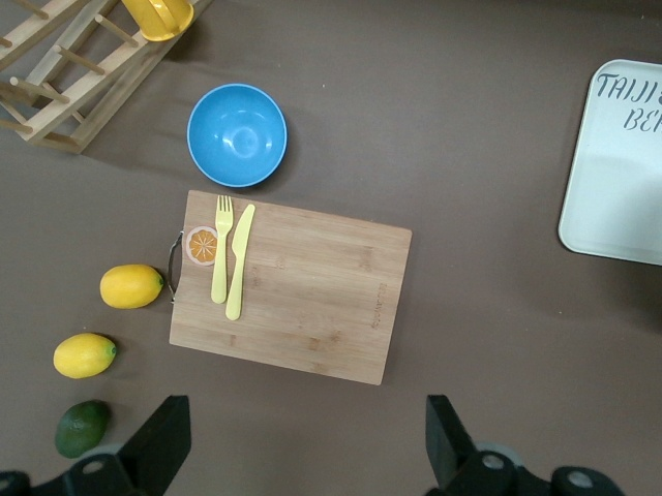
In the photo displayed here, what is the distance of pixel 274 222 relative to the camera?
1.913ft

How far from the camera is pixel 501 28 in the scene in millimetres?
548

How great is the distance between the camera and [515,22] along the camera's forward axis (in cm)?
54.6

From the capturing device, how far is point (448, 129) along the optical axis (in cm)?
56.7

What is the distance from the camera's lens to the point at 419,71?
22.04 inches

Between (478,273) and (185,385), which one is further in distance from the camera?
(185,385)

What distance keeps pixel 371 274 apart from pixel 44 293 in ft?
1.668

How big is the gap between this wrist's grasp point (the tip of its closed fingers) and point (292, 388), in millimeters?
480

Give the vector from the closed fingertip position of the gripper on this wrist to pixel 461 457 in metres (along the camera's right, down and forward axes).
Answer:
(0.046, -0.004, -0.051)

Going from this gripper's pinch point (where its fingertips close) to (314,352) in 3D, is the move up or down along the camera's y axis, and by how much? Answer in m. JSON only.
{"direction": "down", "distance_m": 0.088}

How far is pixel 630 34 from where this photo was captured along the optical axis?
54.0cm

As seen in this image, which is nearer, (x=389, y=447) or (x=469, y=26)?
(x=469, y=26)

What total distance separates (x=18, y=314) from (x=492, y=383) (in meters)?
0.745

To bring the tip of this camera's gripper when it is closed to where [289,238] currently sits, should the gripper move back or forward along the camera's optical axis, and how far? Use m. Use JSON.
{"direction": "forward", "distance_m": 0.420}

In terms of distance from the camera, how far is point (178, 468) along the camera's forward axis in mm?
137

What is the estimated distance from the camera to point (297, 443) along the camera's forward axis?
0.628 meters

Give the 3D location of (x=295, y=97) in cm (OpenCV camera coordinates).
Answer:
(-5.6, -22.2, 57.2)

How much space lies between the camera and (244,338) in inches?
23.82

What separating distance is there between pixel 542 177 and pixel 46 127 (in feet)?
2.175

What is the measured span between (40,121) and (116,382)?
1.295ft

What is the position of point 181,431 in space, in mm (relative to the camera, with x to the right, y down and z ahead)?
(-55, 64, 143)

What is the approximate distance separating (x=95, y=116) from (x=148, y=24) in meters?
0.161

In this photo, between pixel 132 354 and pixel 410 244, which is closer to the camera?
pixel 410 244

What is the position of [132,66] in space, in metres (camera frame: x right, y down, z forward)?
(-0.282, -0.260, 0.556)

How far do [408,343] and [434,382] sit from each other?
2.92 inches
